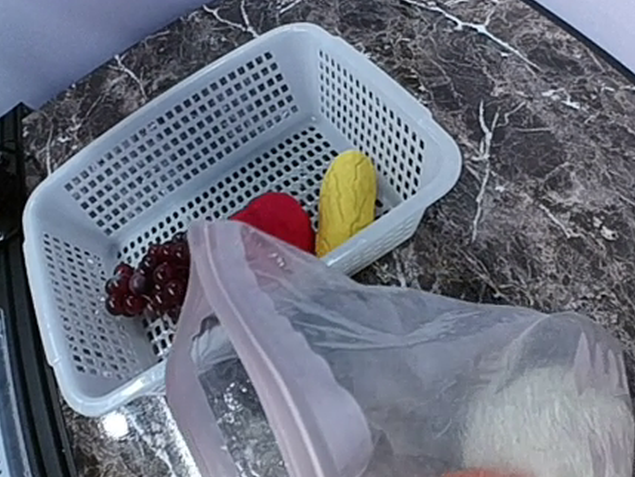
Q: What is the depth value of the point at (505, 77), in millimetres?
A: 519 millimetres.
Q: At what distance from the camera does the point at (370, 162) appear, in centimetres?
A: 45.7 centimetres.
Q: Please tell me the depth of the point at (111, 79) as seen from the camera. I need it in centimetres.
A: 70.7 centimetres.
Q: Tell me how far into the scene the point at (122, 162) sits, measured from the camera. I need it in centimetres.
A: 47.7 centimetres.
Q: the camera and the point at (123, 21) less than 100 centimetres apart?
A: Yes.
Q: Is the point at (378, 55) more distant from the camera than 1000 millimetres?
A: No.
